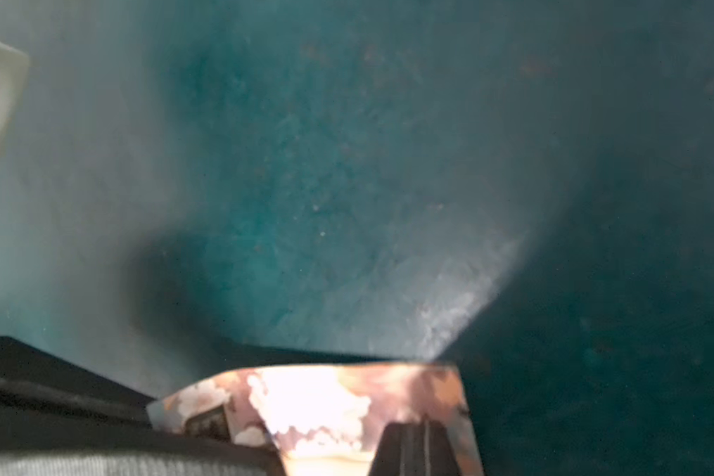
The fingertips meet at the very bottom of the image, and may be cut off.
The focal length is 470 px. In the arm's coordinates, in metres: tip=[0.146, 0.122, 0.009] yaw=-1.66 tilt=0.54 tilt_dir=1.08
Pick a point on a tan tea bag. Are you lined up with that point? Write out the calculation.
Tan tea bag: at (319, 401)
Spot straight below the gripper: (414, 442)
Gap right in the picture ~ -0.022 m
Gap up in the picture ~ 0.002 m
Picture right, in the arm's axes = (cos(yaw), sin(yaw)) = (cos(-1.66), sin(-1.66)) = (-0.089, -0.996)
Picture up, in the arm's axes = (-sin(yaw), cos(yaw)) = (0.996, -0.089)
Move = gap right * picture right + gap up * picture up = -0.022 * (-0.089, -0.996) + 0.002 * (0.996, -0.089) = (0.004, 0.022) m
New position = tip + move = (0.146, 0.122) + (0.004, 0.022) = (0.150, 0.144) m
Distance to move = sqrt(0.004**2 + 0.022**2) = 0.022 m
Lined up (within 0.02 m)? 0.022 >= 0.02, so no
